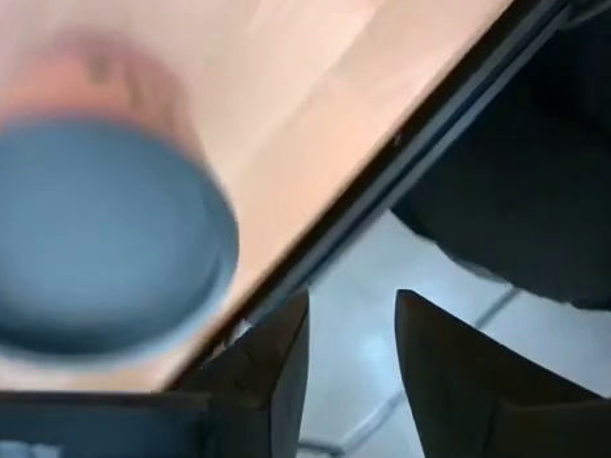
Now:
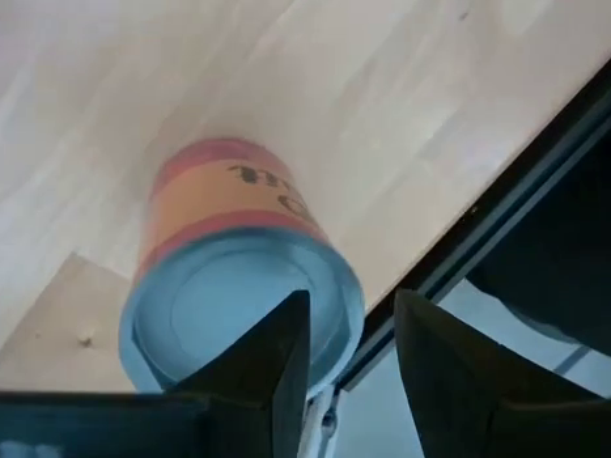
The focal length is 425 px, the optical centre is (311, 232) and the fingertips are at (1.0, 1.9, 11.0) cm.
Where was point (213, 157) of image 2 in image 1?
[76, 55]
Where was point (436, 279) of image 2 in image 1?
[353, 216]
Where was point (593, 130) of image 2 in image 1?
[522, 48]
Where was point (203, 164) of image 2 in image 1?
[61, 62]
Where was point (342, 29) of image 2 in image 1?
out of view
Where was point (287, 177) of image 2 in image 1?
[165, 83]
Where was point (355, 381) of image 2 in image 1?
[258, 309]
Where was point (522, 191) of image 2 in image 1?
[446, 118]
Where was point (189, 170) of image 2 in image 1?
[44, 69]
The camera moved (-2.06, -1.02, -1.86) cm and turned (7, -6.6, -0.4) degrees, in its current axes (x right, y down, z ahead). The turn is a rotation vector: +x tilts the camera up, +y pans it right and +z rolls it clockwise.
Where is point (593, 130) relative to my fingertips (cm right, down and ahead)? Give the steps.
In image 1: (522, 48)
Lens distortion: small
Corrected for the turn = (522, 48) rotated by (-7, 6.6, 0.4) degrees = (577, 99)
Parallax in y = 99 − 130 = -31 px
Pixels from centre = 99 − 232 = -133 px
Depth = (focal length × move down − pixels from centre × move ahead) ÷ parallax = (425 × (-1.02) − (-133) × (-1.86)) ÷ (-31) = (-433.5 − 247.38) ÷ (-31) = -680.88 ÷ (-31) = 22.0 cm
Right of the camera ≈ 14.8 cm
Down from the camera ≈ -5.4 cm
Offset = (right, down, depth) − fingertips = (14.8, -5.4, 22.0) − (1.0, 1.9, 11.0) = (13.8, -7.3, 11.0) cm
Would the fingertips close on that exact spot? no
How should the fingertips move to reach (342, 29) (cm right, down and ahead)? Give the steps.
In image 1: out of view, so can't triangulate
Depth ≈ 16.9 cm
Right of the camera = (x − centre x) × depth ÷ focal length = (342 − 311) × 16.9 ÷ 425 = 1.2 cm
Down from the camera = (y − centre y) × depth ÷ focal length = (29 − 232) × 16.9 ÷ 425 = -8.1 cm
Offset = (right, down, depth) − fingertips = (1.2, -8.1, 16.9) − (1.0, 1.9, 11.0) = (0.2, -10.0, 5.9) cm
Would the fingertips close on that exact spot? no
